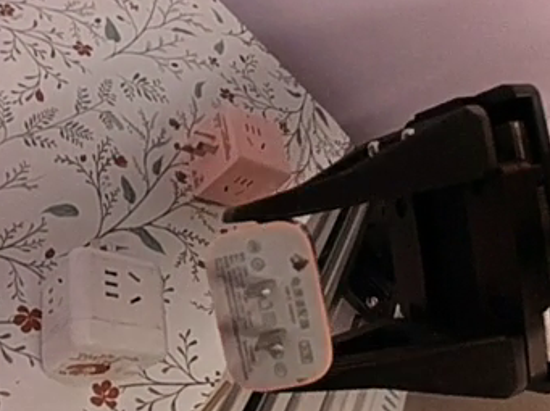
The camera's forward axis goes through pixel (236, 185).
Q1. Determine the 3D coordinates of the white cube socket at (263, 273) in the camera frame, defined as x right, y down, z forward, and express them in meters.
A1. (0.007, 0.022, 0.133)

